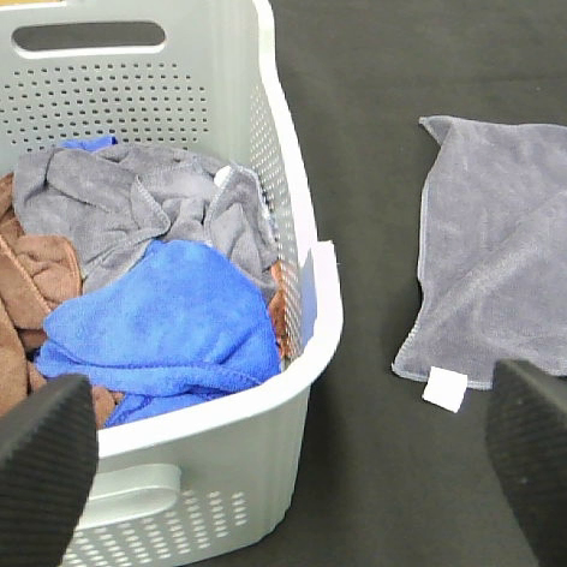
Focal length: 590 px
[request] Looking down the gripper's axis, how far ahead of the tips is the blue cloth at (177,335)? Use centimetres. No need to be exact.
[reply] Roughly 23 centimetres.
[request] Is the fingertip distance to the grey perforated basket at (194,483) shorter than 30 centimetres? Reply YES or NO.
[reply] YES.
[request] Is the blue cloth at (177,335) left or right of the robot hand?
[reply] Left.
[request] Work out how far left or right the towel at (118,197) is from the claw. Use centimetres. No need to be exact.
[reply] 12 centimetres left.
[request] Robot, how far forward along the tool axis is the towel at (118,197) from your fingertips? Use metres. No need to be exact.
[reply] Roughly 0.34 metres.
